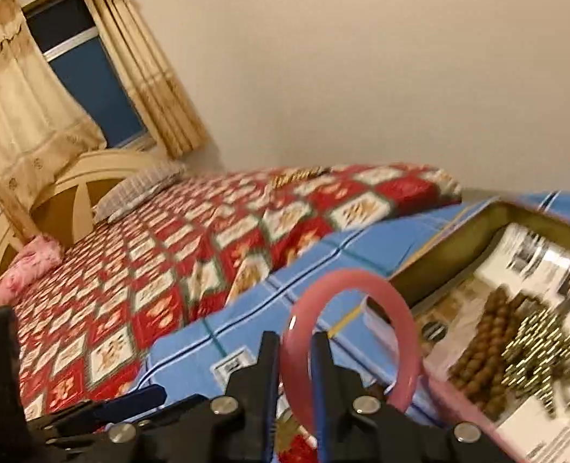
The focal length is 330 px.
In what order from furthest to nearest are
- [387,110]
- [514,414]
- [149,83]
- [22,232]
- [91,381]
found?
[149,83], [22,232], [387,110], [91,381], [514,414]

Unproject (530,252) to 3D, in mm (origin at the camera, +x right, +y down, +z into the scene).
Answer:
(190, 12, 206)

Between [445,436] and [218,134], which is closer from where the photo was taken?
[445,436]

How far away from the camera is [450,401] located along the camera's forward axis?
13.3 cm

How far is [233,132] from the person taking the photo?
2329 mm

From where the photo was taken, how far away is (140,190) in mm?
1730

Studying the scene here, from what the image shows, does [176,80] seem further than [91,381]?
Yes

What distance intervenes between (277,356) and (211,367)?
187 mm

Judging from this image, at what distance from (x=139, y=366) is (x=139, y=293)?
18.9 cm

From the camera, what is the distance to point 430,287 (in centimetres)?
22.9

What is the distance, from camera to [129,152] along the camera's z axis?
1.942 meters

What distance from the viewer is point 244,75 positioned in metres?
2.117

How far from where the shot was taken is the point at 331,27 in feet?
4.450

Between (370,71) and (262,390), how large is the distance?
61.37 inches

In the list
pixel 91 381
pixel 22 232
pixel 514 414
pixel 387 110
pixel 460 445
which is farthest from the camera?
pixel 22 232

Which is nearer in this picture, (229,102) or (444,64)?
(444,64)

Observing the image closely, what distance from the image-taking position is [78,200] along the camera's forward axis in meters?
1.797

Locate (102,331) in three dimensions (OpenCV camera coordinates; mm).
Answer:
(-284, 150, 440)

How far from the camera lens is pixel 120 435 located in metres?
0.059

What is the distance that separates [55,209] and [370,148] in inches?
74.76

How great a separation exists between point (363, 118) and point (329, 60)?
0.343 meters

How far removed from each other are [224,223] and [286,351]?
53.6cm

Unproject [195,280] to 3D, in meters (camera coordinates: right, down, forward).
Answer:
(-0.122, 0.065, 0.436)
